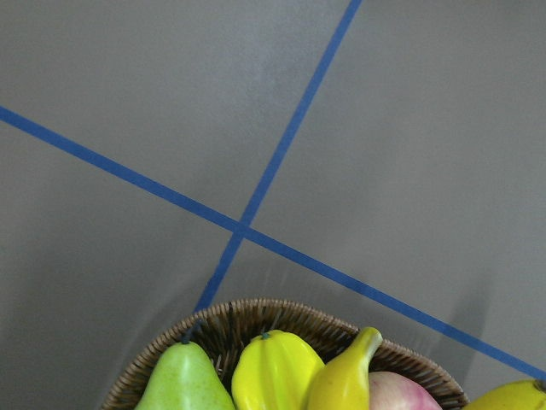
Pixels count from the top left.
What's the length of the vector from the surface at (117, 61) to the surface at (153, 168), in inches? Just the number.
3.8

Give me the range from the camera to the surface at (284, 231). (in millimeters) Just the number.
347

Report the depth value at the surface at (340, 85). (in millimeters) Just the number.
376

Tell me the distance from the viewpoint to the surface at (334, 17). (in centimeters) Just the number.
38.4

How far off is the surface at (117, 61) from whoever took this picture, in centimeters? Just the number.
33.3

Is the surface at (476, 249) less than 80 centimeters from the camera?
yes

